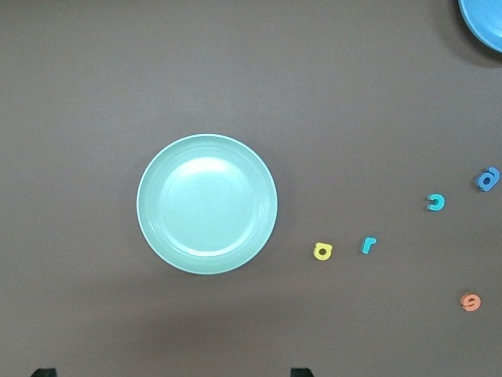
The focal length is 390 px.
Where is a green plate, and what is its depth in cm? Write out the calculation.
Position in the image: (207, 202)
Opposite edges: (137, 204), (277, 204)
Size in the image = 277 - 137 = 140 px
True size ≈ 19.6 cm
Depth = focal length * true size / size in the image = 390 * 19.6 / 140 = 54.6 cm
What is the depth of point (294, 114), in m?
0.562
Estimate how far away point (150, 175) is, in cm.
55.2
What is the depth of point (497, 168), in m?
0.571
